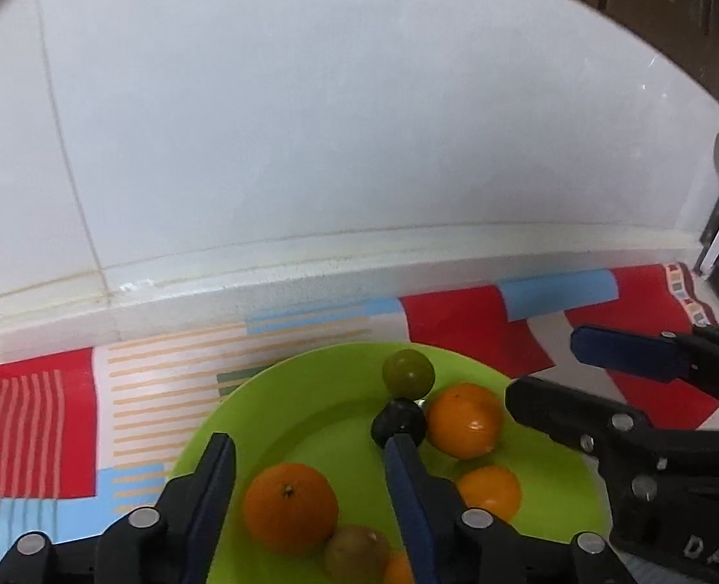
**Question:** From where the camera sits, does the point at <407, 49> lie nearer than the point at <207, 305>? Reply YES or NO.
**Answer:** YES

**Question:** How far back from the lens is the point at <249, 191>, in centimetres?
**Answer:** 21.2

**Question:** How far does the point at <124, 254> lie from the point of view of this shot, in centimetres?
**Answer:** 20.4

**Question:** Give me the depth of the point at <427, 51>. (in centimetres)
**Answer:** 19.1

